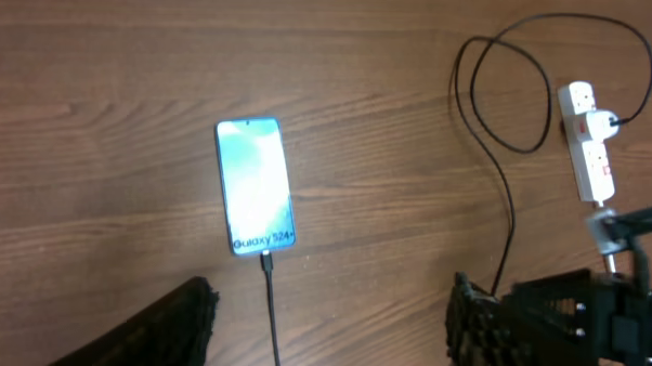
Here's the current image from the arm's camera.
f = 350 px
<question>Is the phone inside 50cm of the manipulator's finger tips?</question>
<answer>Yes</answer>
